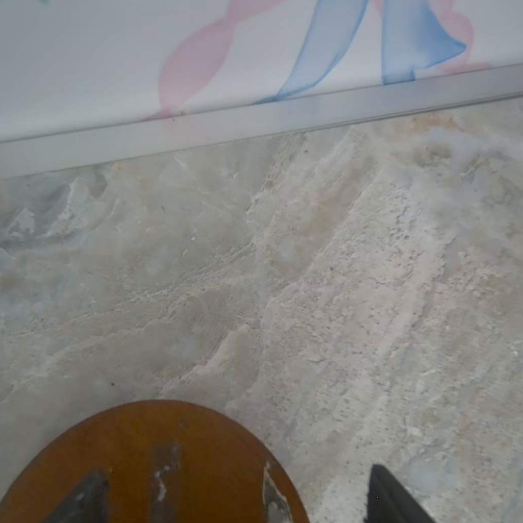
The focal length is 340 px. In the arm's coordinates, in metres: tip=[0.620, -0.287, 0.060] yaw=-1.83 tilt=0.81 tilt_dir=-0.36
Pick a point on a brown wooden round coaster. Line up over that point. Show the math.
Brown wooden round coaster: pixel (163, 507)
Where the gripper would land: (223, 466)
Offset right in the image: about -0.020 m
Offset up in the image: about -0.010 m
Image right, in the arm's axes = (cos(yaw), sin(yaw)) = (cos(-1.83), sin(-1.83)) = (-0.256, -0.967)
Image up, in the arm's axes = (-sin(yaw), cos(yaw)) = (0.967, -0.256)
Move = offset right * image right + offset up * image up = -0.020 * (-0.256, -0.967) + (-0.010) * (0.967, -0.256) = (-0.005, 0.022) m
Goal = tip + move = (0.620, -0.287) + (-0.005, 0.022) = (0.615, -0.265) m
Distance to move = sqrt((-0.005)^2 + 0.022^2) = 0.023 m
Already lined up (within 0.02 m)? 0.023 >= 0.02, so no
